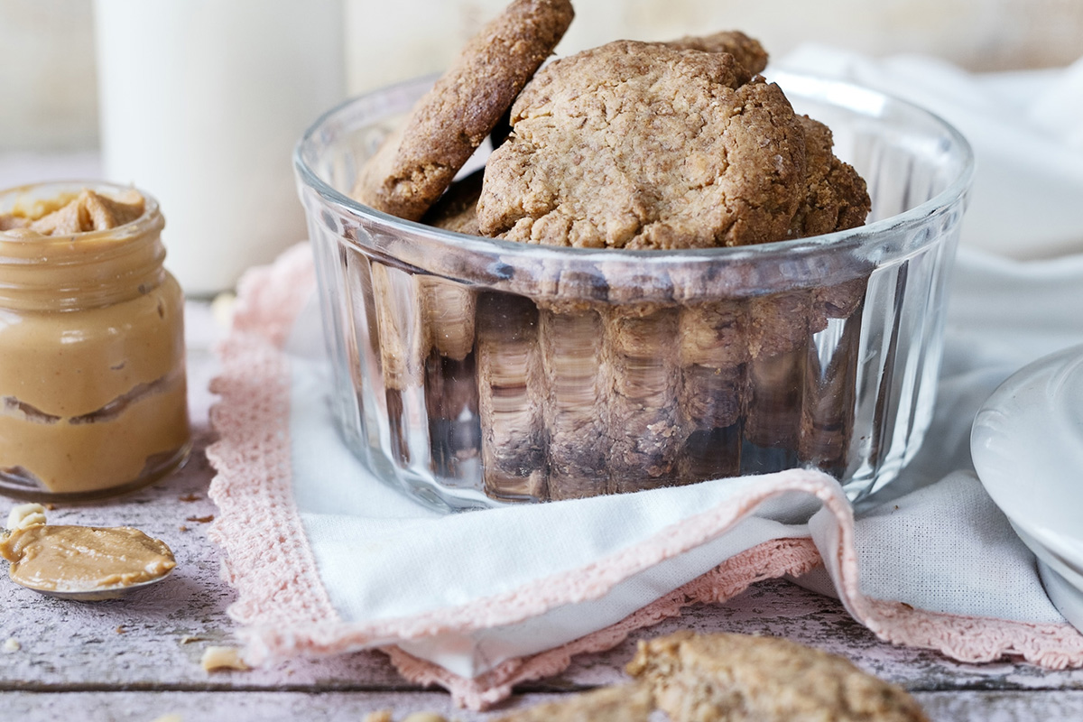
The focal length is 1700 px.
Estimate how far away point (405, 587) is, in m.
0.38
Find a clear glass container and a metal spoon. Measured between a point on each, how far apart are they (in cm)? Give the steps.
Clear glass container: pixel (635, 328), depth ≈ 38.3 cm
Metal spoon: pixel (93, 591), depth ≈ 38.6 cm
Difference in the image plane ≈ 13.7 cm
Depth difference = 38.6 − 38.3 = 0.3 cm
Total distance = √(difference in the image plane² + depth difference²) = √(13.7² + 0.3²) = 13.7 cm
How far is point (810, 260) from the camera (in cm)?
37.5
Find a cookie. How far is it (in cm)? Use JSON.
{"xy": [646, 155], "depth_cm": 38.5}
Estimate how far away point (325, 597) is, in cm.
38.0
